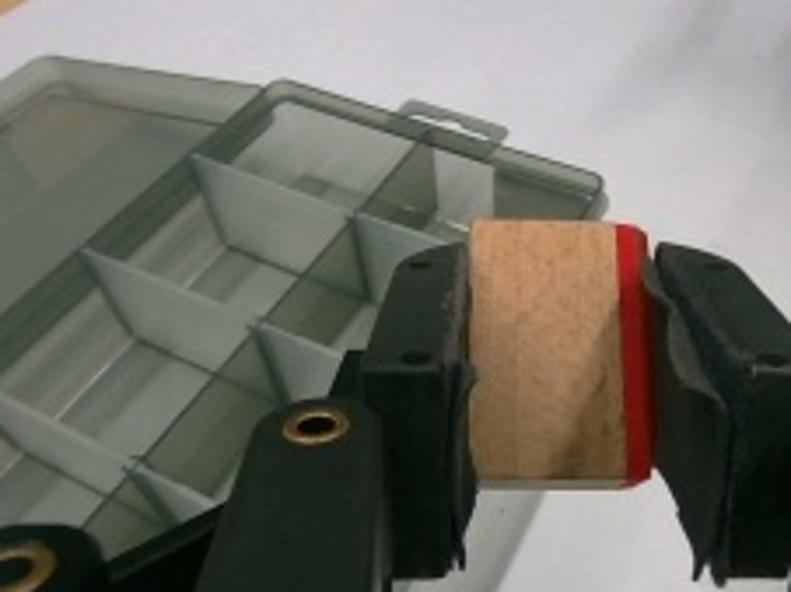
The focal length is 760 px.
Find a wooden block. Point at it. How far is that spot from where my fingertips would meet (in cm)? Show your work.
Where the fingertips would meet: at (578, 353), depth ~ 11.2 cm
Wooden block: at (558, 331), depth ~ 9.4 cm
Ahead = object depth - fingertip depth = 9.4 - 11.2 = -1.8 cm
Right of the fingertips ~ -0.4 cm
Down from the fingertips ~ -0.3 cm
Total distance = sqrt(ahead**2 + right**2 + down**2) = sqrt((-1.8)**2 + (-0.4)**2 + (-0.3)**2) = 1.9 cm
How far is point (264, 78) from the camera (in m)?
0.35
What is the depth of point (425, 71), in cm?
35.5
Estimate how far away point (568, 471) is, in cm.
9.0
